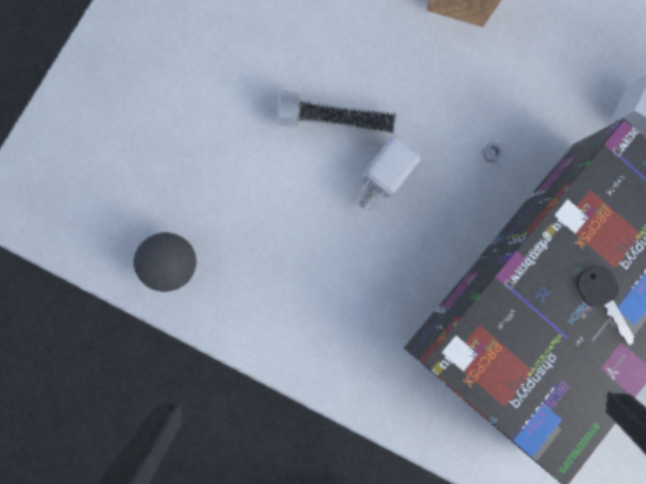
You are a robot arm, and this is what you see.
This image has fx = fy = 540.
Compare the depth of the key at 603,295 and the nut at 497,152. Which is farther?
the nut
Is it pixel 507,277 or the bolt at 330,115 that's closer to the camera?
pixel 507,277
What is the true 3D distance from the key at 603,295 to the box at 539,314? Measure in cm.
4 cm
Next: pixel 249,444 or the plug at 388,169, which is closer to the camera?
the plug at 388,169
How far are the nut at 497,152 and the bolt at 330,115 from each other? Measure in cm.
13 cm
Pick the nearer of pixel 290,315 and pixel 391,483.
pixel 290,315
